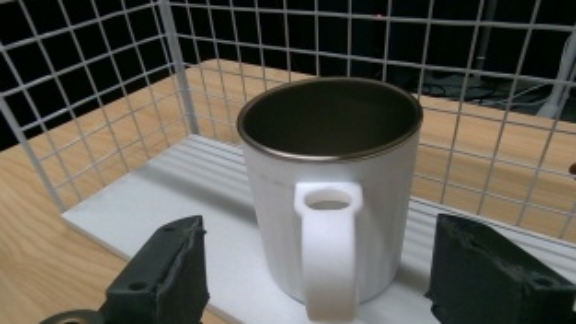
Would you mind estimating how wide the mug is?
[A] 430 mm
[B] 74 mm
[C] 134 mm
[D] 240 mm
B
Depth of the mug from the viewer?
[A] 432 mm
[B] 233 mm
B
Give me the longest visible dimension of the mug.
[A] 125 mm
[B] 38 mm
[C] 84 mm
[D] 56 mm
A
